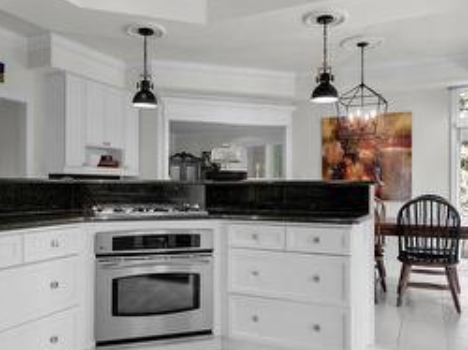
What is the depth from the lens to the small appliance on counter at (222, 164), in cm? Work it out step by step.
Edges: (204, 162), (247, 162)
True size parallel to the image plane ≈ 33.5 cm
Size in pixels = 247 − 204 = 43 px
Focal length ≈ 440 px
Depth = focal length × true size / size in pixels = 440 × 33.5 / 43 = 342.8 cm
